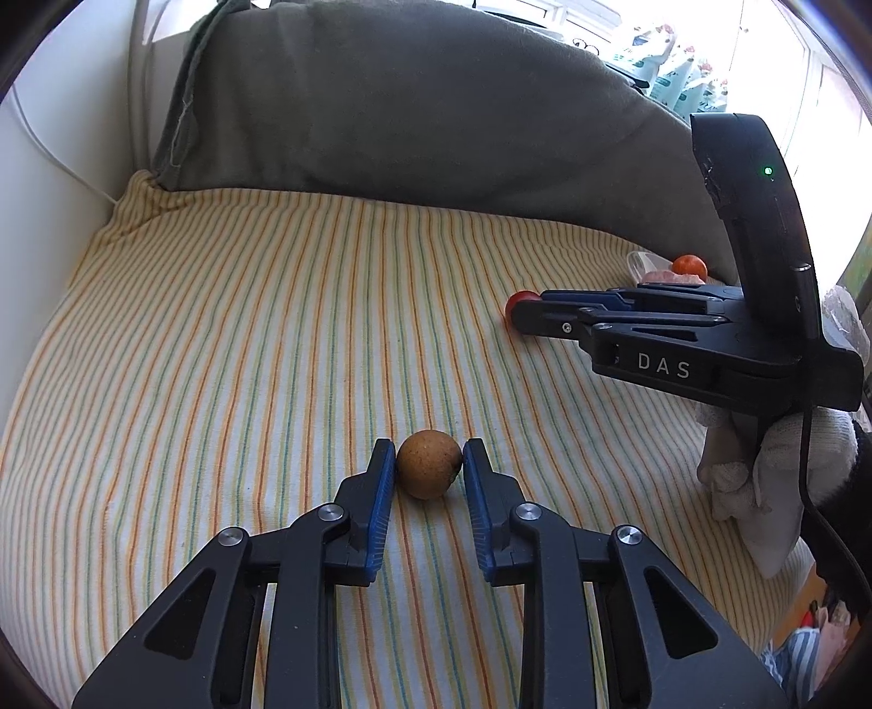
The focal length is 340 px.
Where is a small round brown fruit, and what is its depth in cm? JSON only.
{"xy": [428, 464], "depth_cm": 11.2}
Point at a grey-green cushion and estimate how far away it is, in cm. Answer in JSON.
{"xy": [413, 109], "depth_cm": 20.9}
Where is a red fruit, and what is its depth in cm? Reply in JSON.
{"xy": [512, 312], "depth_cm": 17.9}
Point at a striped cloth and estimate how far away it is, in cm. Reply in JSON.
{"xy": [261, 349], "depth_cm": 15.2}
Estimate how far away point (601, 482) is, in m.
0.14
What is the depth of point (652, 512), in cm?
12.9
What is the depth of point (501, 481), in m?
0.09
